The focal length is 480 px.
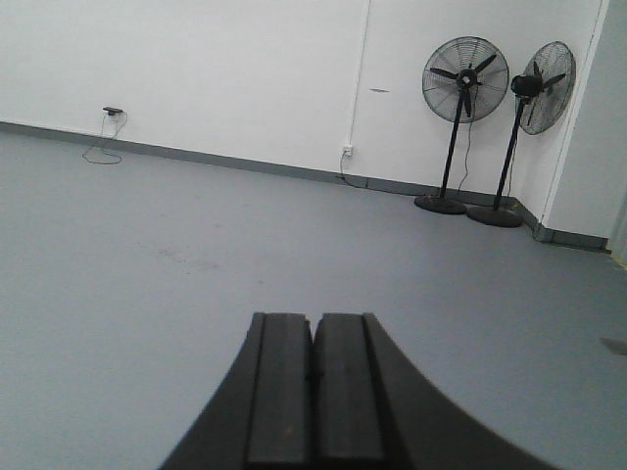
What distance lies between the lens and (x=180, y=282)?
2167 mm

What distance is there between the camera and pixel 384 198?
12.819ft

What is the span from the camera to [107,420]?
1.360m

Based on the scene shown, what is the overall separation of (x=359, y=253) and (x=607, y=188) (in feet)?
5.751

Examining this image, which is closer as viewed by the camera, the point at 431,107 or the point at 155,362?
the point at 155,362

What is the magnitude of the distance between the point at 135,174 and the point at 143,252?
1.486 metres

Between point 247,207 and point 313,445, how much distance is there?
3.237 m

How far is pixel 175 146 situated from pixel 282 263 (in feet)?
7.555

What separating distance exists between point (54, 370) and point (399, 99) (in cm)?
319.6

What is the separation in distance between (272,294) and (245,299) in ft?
0.443

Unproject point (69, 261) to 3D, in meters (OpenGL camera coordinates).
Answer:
(-1.113, -0.196, -2.243)

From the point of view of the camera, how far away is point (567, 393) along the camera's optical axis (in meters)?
1.723

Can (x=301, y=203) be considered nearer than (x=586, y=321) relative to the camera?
No

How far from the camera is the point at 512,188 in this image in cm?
398.6

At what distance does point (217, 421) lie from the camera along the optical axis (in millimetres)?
91

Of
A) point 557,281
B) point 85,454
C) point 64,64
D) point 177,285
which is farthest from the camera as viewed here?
point 64,64

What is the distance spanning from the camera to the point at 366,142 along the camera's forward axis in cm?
407.5

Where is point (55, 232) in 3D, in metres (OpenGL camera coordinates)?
(-1.337, -0.070, -2.552)

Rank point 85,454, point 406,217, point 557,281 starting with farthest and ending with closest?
1. point 406,217
2. point 557,281
3. point 85,454

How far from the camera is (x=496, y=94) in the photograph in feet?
12.192

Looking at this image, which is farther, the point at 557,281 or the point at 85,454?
the point at 557,281

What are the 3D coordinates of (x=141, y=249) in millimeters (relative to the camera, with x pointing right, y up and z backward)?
(-865, -153, -2472)

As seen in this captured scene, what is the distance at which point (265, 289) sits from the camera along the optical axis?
2.197m
